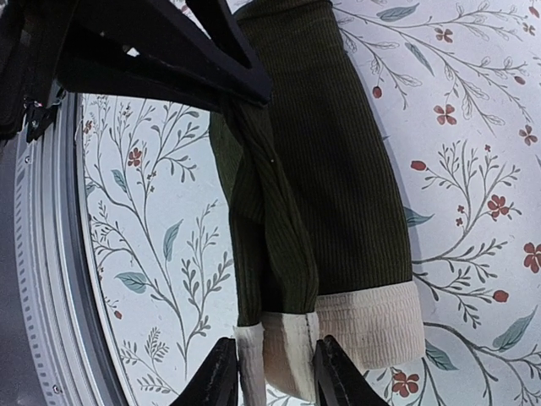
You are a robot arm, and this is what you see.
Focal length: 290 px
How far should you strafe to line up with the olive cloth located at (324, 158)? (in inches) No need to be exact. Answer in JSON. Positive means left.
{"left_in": -1}
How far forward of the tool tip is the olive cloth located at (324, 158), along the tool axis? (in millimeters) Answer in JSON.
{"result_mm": 78}
